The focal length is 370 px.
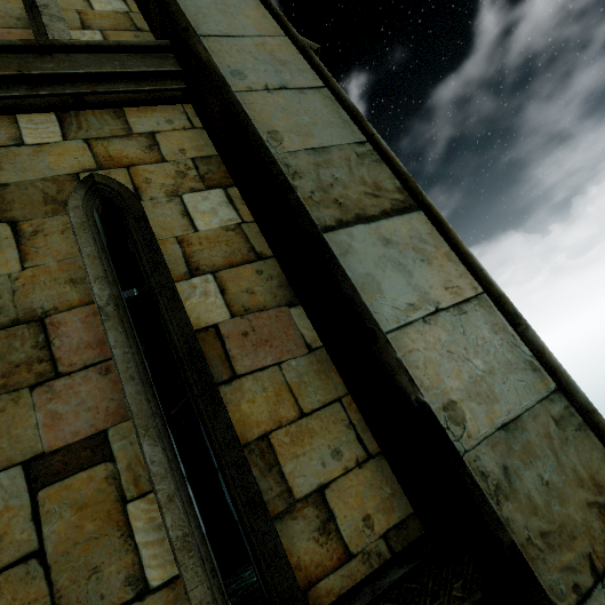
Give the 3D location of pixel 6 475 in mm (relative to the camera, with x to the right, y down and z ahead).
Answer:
(-1142, 673, 1462)

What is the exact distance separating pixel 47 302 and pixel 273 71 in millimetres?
1864

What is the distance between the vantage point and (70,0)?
3248 mm

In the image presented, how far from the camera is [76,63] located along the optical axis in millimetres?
2598

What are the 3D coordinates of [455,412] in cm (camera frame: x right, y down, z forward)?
(60, 43, 138)

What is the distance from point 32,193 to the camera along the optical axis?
217cm

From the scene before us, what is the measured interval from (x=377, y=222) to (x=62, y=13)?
3.15m

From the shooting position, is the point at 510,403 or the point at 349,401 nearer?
the point at 510,403

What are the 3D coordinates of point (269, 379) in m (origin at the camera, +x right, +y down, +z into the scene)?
(-0.16, 0.39, 1.86)

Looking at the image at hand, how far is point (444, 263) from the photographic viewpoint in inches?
70.3

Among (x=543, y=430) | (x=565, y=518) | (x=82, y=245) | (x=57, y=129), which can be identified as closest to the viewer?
(x=565, y=518)

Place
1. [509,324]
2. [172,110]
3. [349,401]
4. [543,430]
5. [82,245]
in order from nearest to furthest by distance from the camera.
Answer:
[543,430] < [509,324] < [349,401] < [82,245] < [172,110]

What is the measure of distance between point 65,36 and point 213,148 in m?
1.46

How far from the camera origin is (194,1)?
259 centimetres

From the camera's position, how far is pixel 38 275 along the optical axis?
192cm

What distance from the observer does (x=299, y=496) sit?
5.26 feet

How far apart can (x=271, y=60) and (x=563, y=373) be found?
8.06ft

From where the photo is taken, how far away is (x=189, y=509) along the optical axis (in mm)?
1515

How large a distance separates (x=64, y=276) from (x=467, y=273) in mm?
2035

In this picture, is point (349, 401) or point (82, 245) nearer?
point (349, 401)

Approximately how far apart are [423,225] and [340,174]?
1.71 ft

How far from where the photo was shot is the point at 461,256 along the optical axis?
5.95 ft

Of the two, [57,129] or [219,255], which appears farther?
[57,129]
